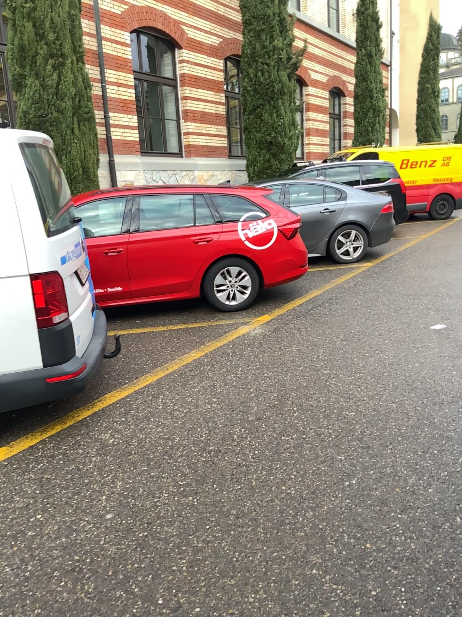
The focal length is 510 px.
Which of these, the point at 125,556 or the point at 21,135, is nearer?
the point at 125,556

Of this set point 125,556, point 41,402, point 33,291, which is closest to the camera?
point 125,556

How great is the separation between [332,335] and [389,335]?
1.72 ft

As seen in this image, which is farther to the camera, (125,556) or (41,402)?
(41,402)

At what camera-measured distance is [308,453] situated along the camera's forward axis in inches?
112

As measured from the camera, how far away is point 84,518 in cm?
242

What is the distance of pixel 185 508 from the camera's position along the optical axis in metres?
2.44

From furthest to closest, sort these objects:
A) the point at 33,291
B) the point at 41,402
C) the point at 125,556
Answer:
the point at 41,402 > the point at 33,291 > the point at 125,556

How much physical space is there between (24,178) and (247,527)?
2211 mm

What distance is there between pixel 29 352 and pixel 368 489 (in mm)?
2011

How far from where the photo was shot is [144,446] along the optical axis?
3.04 metres

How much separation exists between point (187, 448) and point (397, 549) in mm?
1290

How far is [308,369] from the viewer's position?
4082 mm

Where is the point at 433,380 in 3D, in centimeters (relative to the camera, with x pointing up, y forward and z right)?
(-57, 369, 147)

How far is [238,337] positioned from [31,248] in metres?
2.44

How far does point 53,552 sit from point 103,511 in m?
0.31

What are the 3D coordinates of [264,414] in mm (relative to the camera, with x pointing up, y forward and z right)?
(-737, 3344, 227)

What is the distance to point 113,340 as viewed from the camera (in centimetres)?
498

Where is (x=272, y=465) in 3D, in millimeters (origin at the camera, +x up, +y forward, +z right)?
(-881, 2758, 226)

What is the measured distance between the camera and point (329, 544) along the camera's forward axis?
2156 mm

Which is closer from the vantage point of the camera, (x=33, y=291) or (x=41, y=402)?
(x=33, y=291)

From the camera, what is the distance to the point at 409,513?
91.1 inches

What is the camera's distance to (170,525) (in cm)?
233
